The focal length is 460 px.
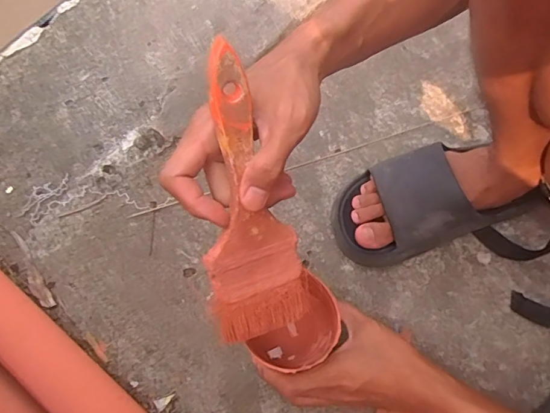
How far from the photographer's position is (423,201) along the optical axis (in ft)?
1.598

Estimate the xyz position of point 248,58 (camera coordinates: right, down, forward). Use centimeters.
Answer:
(-3.5, -19.9, 61.6)

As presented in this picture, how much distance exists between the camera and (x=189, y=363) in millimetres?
508

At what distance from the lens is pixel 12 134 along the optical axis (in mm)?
600

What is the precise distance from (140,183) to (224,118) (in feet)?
1.144

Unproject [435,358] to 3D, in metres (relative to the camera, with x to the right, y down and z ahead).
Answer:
(0.177, 0.168, 0.505)

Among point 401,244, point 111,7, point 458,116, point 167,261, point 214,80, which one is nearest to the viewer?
point 214,80

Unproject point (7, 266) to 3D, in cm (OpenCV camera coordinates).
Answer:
(-31.5, 7.1, 53.9)

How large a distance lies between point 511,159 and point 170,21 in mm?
492

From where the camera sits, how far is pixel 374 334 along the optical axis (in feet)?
1.365

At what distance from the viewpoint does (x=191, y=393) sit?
0.495 m

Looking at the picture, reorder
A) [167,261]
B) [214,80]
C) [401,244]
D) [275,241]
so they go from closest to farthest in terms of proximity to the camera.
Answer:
[214,80]
[275,241]
[401,244]
[167,261]

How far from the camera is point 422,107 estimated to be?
616 millimetres

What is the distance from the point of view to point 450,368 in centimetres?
50.1

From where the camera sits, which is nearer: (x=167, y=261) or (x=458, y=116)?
(x=167, y=261)

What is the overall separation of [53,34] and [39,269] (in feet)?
1.119

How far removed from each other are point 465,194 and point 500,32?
0.837 feet

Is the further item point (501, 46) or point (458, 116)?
point (458, 116)

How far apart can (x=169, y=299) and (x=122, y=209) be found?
12.8 centimetres

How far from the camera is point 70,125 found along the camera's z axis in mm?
604

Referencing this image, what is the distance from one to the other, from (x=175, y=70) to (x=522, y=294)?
1.729 feet

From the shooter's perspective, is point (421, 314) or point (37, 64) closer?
point (421, 314)

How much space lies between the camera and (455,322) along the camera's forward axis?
20.33 inches
